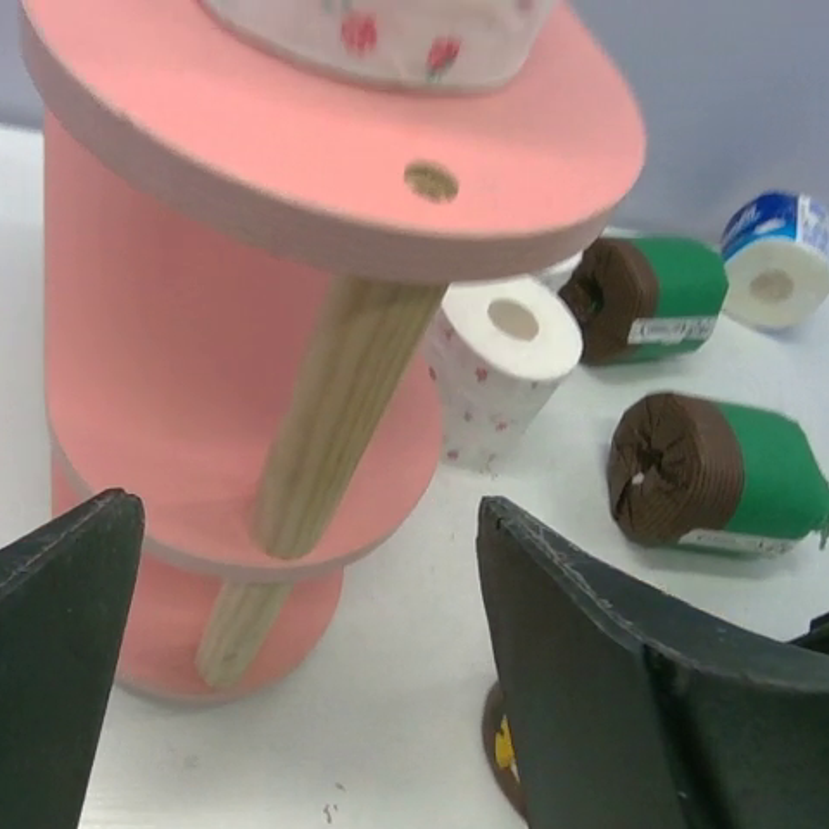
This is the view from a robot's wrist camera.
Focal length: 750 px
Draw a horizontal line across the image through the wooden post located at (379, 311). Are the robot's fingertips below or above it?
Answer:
below
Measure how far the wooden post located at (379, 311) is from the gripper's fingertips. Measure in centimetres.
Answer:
6.0
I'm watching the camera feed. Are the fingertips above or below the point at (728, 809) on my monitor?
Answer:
above
